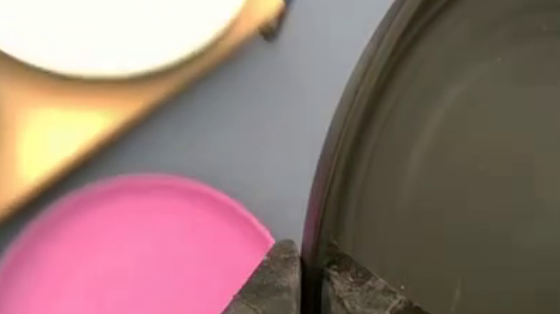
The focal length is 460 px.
<question>Which is nearer in depth, the spot at pixel (531, 242) or the spot at pixel (167, 4)?</question>
<answer>spot at pixel (531, 242)</answer>
<question>From the camera, how far is the spot at pixel (538, 256) (inches)? Just the number.</question>
<answer>6</answer>
<question>I'd like the distance from the camera to the spot at pixel (555, 82). Give it in inches. Just the number.</question>
<answer>5</answer>
